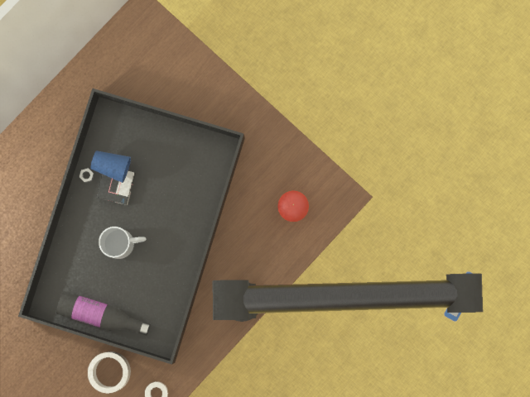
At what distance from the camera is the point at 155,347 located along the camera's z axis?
2.795m

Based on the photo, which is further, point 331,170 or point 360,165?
point 360,165

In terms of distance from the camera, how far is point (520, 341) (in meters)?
3.510

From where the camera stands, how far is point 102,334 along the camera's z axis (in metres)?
2.801

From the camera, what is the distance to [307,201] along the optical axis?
9.123ft

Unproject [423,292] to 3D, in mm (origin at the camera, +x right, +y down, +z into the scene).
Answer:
(339, 201, 2364)

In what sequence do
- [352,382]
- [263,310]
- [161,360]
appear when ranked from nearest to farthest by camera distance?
[263,310]
[161,360]
[352,382]

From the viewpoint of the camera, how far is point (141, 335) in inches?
110.20

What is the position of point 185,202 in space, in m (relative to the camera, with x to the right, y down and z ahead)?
(-0.202, 0.010, 2.830)

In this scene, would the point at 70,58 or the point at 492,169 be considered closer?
the point at 70,58

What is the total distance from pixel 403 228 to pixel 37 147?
1.266 m

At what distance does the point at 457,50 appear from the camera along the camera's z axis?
3.607 metres

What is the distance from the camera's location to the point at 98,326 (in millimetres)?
2763

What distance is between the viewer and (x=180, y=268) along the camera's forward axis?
2.814m

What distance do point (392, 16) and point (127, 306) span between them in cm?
141.8

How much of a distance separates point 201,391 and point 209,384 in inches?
1.31

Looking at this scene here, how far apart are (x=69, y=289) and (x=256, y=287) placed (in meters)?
0.674
